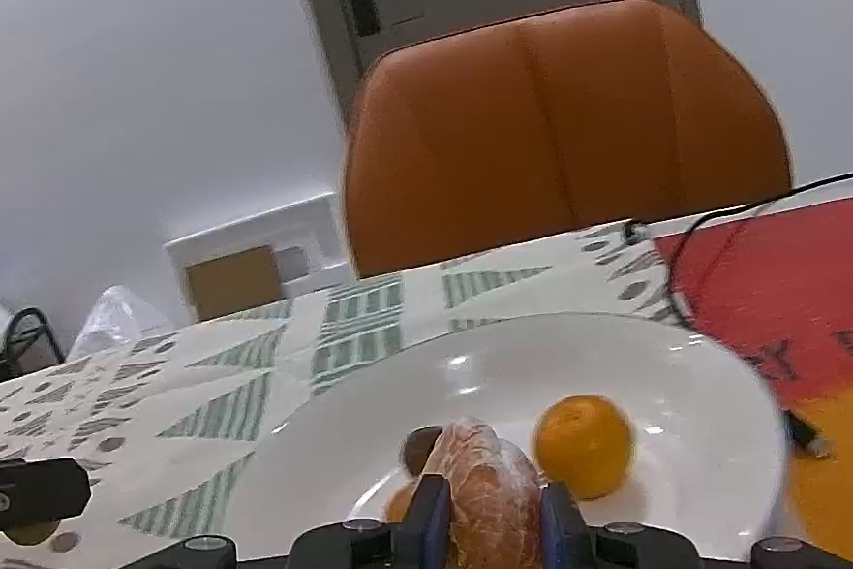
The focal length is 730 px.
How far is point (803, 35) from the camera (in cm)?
113.0
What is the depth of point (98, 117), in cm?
155.4
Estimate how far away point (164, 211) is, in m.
1.667
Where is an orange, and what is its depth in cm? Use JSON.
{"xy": [582, 445], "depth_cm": 25.2}
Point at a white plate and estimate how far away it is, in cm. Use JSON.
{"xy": [713, 397], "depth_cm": 26.2}
